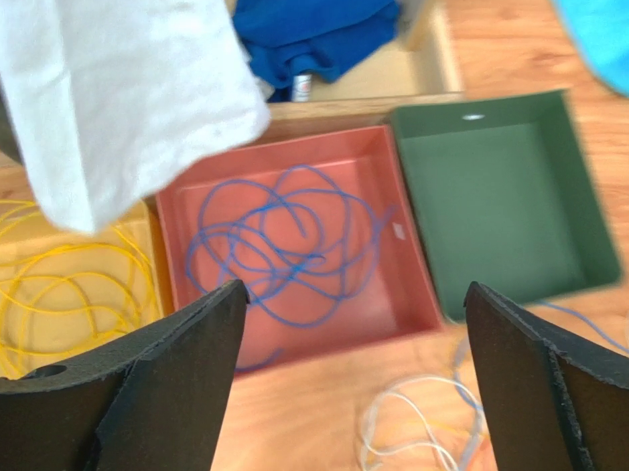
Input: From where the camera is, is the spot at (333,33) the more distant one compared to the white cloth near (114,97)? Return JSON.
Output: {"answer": true}
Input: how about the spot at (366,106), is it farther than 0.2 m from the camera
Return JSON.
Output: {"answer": true}
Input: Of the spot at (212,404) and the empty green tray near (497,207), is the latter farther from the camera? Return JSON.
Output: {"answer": true}
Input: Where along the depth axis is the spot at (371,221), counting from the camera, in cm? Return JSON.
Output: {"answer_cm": 41.9}
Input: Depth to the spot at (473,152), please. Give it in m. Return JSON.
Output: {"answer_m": 0.447}
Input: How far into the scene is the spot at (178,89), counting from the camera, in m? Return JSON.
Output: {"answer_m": 0.205}
